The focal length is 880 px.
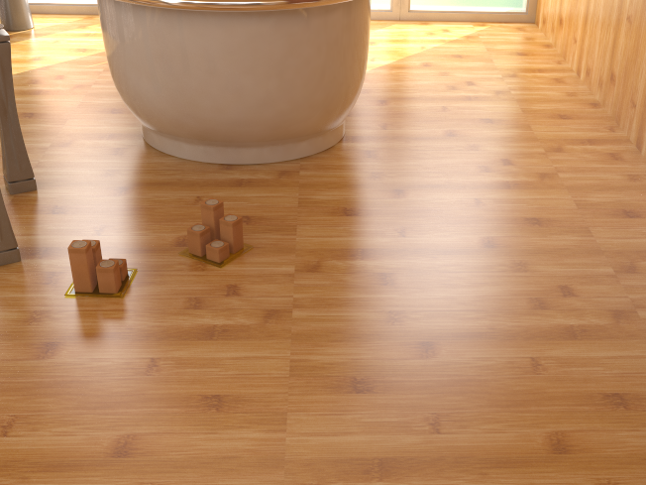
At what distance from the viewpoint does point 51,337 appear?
78.3 inches

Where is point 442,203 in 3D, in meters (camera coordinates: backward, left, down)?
(-2.62, -0.36, -0.11)

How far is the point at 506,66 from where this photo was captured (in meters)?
3.86

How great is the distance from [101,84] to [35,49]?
0.62 meters

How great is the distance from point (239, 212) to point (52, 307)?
2.14ft

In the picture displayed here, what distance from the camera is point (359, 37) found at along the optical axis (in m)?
2.76

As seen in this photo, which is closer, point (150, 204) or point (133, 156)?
point (150, 204)

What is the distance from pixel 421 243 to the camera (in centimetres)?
240

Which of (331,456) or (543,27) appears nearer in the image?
(331,456)

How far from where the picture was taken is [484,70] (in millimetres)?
3807

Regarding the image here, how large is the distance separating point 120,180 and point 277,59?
2.04ft

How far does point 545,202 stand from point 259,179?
0.88 metres

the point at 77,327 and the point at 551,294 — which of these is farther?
the point at 551,294

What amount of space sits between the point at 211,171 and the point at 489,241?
0.94 meters

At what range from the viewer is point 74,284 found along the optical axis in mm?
2148

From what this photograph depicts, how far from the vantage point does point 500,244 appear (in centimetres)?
239

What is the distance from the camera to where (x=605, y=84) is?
11.1ft

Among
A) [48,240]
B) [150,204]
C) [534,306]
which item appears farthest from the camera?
[150,204]

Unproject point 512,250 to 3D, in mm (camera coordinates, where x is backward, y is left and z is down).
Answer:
(-2365, -515, 21)

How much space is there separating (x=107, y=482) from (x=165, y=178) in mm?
1353

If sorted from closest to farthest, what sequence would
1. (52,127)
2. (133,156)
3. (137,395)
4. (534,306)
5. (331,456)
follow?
(331,456)
(137,395)
(534,306)
(133,156)
(52,127)

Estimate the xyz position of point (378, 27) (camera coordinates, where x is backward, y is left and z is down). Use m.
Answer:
(-4.42, -0.28, -1.06)

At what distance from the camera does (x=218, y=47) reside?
2.54m
